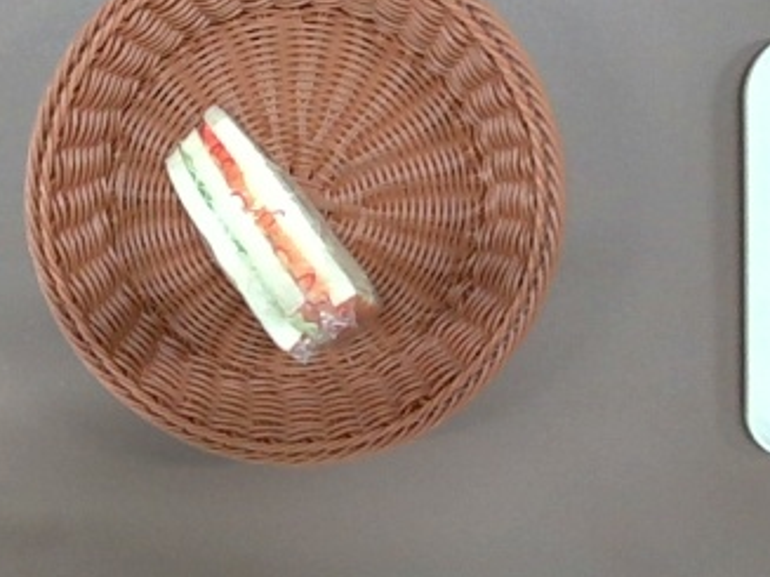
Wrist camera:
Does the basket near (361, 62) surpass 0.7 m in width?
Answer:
no
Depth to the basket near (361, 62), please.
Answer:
0.515 m
